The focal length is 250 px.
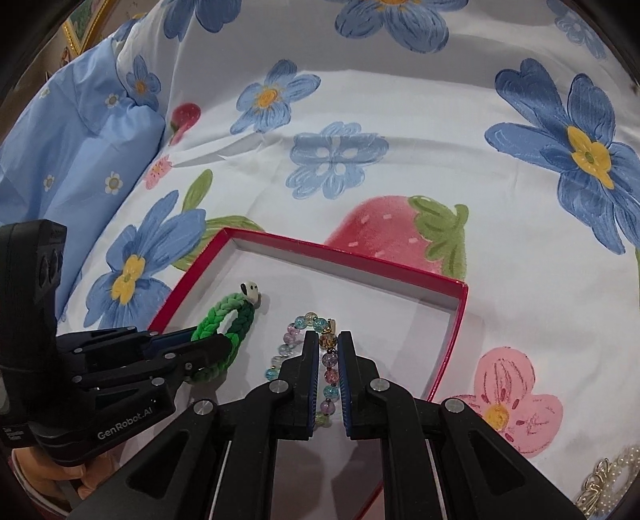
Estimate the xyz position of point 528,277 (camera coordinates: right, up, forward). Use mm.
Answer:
(127, -2, 116)

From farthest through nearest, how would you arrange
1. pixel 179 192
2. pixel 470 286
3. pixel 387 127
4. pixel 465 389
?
pixel 179 192 → pixel 387 127 → pixel 470 286 → pixel 465 389

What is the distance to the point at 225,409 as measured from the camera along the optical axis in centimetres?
6.7

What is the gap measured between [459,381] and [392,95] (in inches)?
11.16

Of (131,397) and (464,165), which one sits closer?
(131,397)

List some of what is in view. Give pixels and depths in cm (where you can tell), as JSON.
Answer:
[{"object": "pearl ornament", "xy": [608, 480]}, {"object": "pale blue pillow", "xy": [72, 140]}, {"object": "small white charm", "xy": [251, 292], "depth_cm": 17.8}]

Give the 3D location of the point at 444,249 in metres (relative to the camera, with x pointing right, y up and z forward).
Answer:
(0.077, 0.017, 0.145)

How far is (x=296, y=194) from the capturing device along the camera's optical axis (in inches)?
9.44

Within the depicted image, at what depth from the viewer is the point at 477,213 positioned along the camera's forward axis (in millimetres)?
146

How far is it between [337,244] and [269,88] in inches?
10.69

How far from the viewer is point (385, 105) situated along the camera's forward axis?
220 mm

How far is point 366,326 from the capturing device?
0.145 meters

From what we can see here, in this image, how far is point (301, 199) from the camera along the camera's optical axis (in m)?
0.234

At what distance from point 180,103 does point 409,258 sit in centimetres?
51.9

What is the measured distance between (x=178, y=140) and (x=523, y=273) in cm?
55.5

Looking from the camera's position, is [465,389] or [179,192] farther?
[179,192]

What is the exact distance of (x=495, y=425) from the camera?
0.088m

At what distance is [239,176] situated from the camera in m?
0.272
